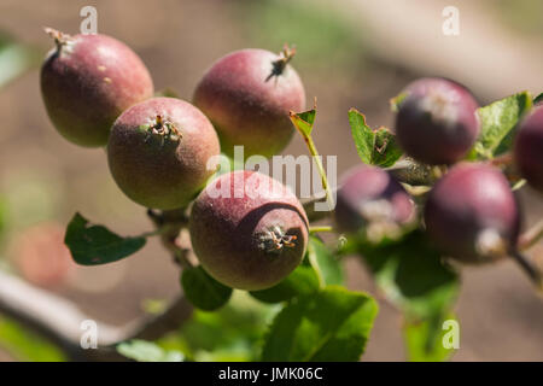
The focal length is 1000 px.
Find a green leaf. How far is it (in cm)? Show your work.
Position in the image: (321, 327)
Edges: (264, 345), (377, 309)
Size in pixels = sqrt((377 - 264)**2 + (345 - 309)**2) = 119 px
Physical size ~ 3.5 cm
Distance from the camera = focal length * physical size / size in pixels = 1000 * 3.5 / 119 = 29.4 cm
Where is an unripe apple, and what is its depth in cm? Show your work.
Position in the image: (247, 230)
Edges: (208, 185), (287, 274)
Size in pixels = sqrt((287 - 208)**2 + (274 - 185)**2) = 119 px
Physical size ~ 2.9 cm
Distance from the camera = focal length * physical size / size in pixels = 1000 * 2.9 / 119 = 24.4 cm
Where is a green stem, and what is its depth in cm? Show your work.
Position in the image: (320, 169)
Edges: (308, 135), (333, 206)
Size in pixels = sqrt((333 - 308)**2 + (206 - 135)**2) = 75 px
Physical size ~ 1.9 cm
Distance from the camera = focal length * physical size / size in pixels = 1000 * 1.9 / 75 = 25.3 cm
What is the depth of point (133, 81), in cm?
28.2
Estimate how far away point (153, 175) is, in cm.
25.6
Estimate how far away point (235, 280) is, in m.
0.249
